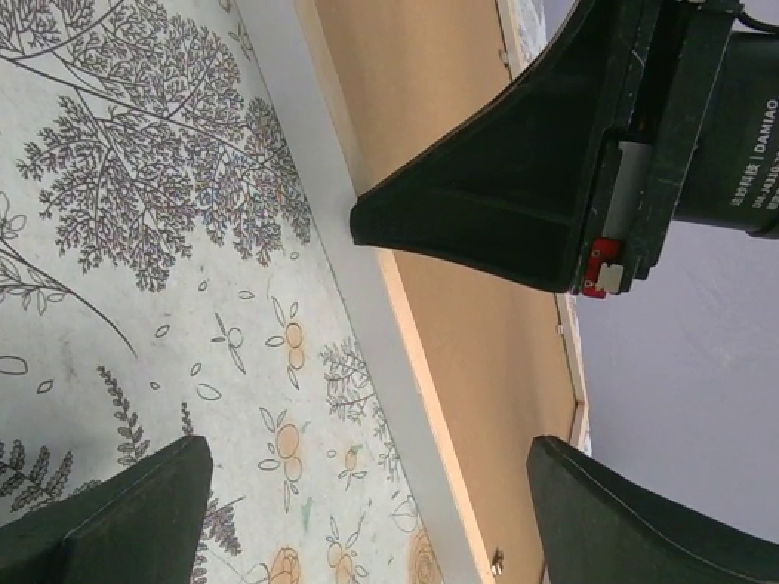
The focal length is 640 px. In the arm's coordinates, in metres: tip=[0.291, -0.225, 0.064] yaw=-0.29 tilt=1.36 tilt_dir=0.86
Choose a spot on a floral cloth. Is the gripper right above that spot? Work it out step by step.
Floral cloth: pixel (43, 295)
Where the gripper would land: (191, 451)
Gap right in the image ≈ -0.049 m
Gap up in the image ≈ 0.029 m
Image right, in the arm's axes = (cos(yaw), sin(yaw)) = (cos(-0.29), sin(-0.29)) = (0.958, -0.286)
Image up, in the arm's axes = (-sin(yaw), cos(yaw)) = (0.286, 0.958)
Move = gap right × image right + gap up × image up = -0.049 × (0.958, -0.286) + 0.029 × (0.286, 0.958) = (-0.039, 0.042) m
Goal = tip + move = (0.291, -0.225) + (-0.039, 0.042) = (0.252, -0.183) m
Distance to move = √((-0.039)² + 0.042²) = 0.057 m
Lined up (within 0.02 m)? 0.057 ≥ 0.02, so no
